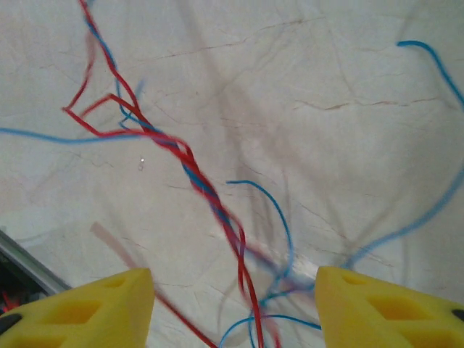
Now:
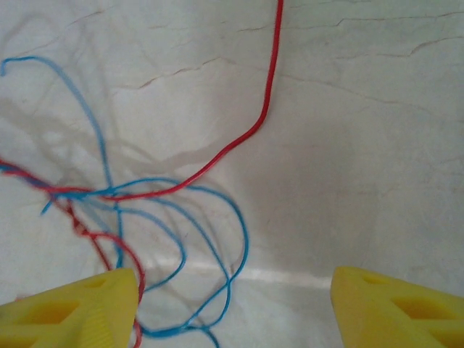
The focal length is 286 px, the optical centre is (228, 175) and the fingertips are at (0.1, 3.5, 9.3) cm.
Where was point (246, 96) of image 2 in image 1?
[458, 149]
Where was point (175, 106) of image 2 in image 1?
[363, 138]
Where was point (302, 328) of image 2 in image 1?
out of view
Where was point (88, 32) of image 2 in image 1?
[281, 40]
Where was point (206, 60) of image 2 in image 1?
[419, 98]
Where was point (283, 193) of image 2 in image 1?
out of view
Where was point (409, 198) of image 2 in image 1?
out of view
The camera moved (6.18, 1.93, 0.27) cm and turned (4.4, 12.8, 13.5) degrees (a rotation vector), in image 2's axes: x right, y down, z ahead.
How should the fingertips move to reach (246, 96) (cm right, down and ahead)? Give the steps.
In image 1: (458, 149)
Lens distortion: small
With the camera's turn undone = (458, 149) rotated by (-4.4, -12.8, -13.5) degrees = (359, 134)
Shift in x = 359 - 246 = 113 px
Pixels from centre = 359 - 228 = 131 px
Depth = (focal length * move right - pixels from centre * move ahead) / shift = (286 * 6.18 - 131 * 0.27) / 113 = (1767.48 - 35.37) / 113 = 1732.11 / 113 = 15.3 cm
Right of the camera = (x - centre x) * depth / focal length = (246 - 228) * 15.3 / 286 = 1.0 cm
Down from the camera = (y - centre y) * depth / focal length = (96 - 175) * 15.3 / 286 = -4.2 cm
Offset = (right, down, depth) - fingertips = (1.0, -4.2, 15.3) - (0.1, 3.5, 9.3) = (0.9, -7.7, 6.0) cm
If I closed now, would that point be between the fingertips? no
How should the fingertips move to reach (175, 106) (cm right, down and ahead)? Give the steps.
In image 1: (363, 138)
Lens distortion: small
With the camera's turn undone = (363, 138) rotated by (-4.4, -12.8, -13.5) degrees = (282, 141)
Shift in x = 282 - 175 = 107 px
Pixels from centre = 282 - 228 = 54 px
Depth = (focal length * move right - pixels from centre * move ahead) / shift = (286 * 6.18 - 54 * 0.27) / 107 = (1767.48 - 14.58) / 107 = 1752.9 / 107 = 16.4 cm
Right of the camera = (x - centre x) * depth / focal length = (175 - 228) * 16.4 / 286 = -3.0 cm
Down from the camera = (y - centre y) * depth / focal length = (106 - 175) * 16.4 / 286 = -4.0 cm
Offset = (right, down, depth) - fingertips = (-3.0, -4.0, 16.4) - (0.1, 3.5, 9.3) = (-3.1, -7.5, 7.1) cm
If I closed now, would that point be between the fingertips? no
